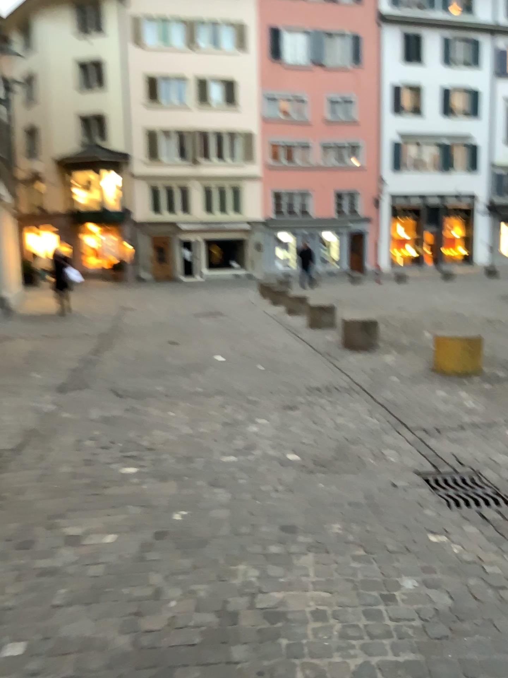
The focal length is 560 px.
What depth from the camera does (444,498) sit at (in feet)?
9.90

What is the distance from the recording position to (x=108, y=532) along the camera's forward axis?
2719 millimetres

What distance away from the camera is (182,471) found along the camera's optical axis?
342 centimetres

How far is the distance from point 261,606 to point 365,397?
295 cm

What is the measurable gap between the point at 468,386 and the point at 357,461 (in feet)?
6.28

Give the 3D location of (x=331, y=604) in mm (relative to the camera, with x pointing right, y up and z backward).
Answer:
(289, -1011, -2096)

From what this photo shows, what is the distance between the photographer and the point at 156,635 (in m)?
1.94

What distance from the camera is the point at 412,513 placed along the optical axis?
283 cm

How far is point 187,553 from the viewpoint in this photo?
2486mm

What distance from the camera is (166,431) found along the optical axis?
4.15 meters

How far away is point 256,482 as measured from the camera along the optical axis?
3.24 m

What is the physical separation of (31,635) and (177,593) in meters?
0.53

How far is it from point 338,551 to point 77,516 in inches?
53.4

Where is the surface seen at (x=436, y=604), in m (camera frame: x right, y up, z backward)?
(0.68, -1.01, -2.09)

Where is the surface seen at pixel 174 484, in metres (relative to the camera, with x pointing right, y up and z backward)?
(-0.45, -0.88, -3.24)

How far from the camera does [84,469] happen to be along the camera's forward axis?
3.54m
